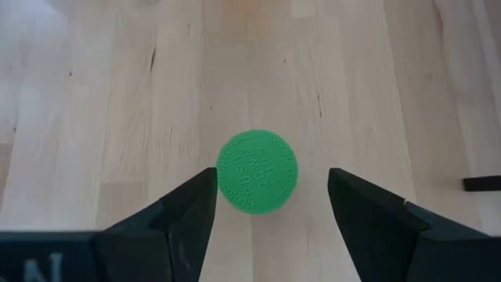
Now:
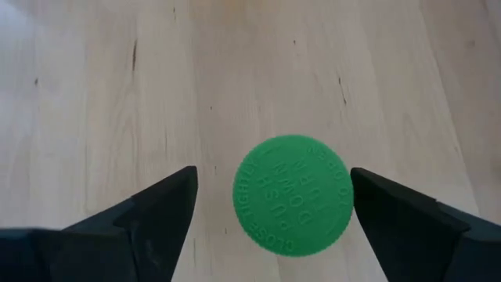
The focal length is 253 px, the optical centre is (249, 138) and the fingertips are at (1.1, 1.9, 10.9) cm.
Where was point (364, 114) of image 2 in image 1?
[335, 126]
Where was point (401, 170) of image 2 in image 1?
[363, 171]
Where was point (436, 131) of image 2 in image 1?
[392, 145]
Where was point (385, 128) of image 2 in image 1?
[351, 139]
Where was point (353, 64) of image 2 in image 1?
[331, 85]
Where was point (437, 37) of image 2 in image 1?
[402, 70]
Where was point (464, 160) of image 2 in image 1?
[412, 170]
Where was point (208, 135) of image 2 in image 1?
[206, 131]
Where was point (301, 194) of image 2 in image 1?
[262, 170]
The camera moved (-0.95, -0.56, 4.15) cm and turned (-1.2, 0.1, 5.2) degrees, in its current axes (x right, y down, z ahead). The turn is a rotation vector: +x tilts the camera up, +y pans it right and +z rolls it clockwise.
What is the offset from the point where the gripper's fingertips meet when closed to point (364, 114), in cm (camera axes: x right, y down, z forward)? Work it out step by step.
Match in image 1: (335, 126)
Lens distortion: small
Without the rotation = (335, 126) rotated by (1.2, -0.1, -5.2) degrees = (333, 113)
Parallax in x = 333 - 364 = -31 px
Pixels from centre = 333 - 249 = 84 px
Depth = (focal length * move right - pixels from centre * move ahead) / parallax = (253 * (-0.95) - 84 * 4.15) / (-31) = (-240.35 - 348.6) / (-31) = -588.95 / (-31) = 19.0 cm
Right of the camera = (x - centre x) * depth / focal length = (364 - 249) * 19.0 / 253 = 8.6 cm
Down from the camera = (y - centre y) * depth / focal length = (114 - 138) * 19.0 / 253 = -1.8 cm
From the fingertips = (right, down, depth) - fingertips = (8.6, -1.8, 19.0) - (1.1, 1.9, 10.9) = (7.5, -3.7, 8.1) cm
Between the fingers? no
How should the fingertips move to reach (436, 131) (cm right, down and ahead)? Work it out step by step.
Match in image 1: (392, 145)
Lens distortion: small
Without the rotation = (392, 145) rotated by (1.2, -0.1, -5.2) degrees = (391, 127)
Parallax in x = 391 - 436 = -45 px
Pixels from centre = 391 - 249 = 142 px
Depth = (focal length * move right - pixels from centre * move ahead) / parallax = (253 * (-0.95) - 142 * 4.15) / (-45) = (-240.35 - 589.3) / (-45) = -829.65 / (-45) = 18.4 cm
Right of the camera: about 13.8 cm
Down from the camera: about -0.6 cm
From the fingertips = (right, down, depth) - fingertips = (13.8, -0.6, 18.4) - (1.1, 1.9, 10.9) = (12.7, -2.5, 7.5) cm
Between the fingers? no
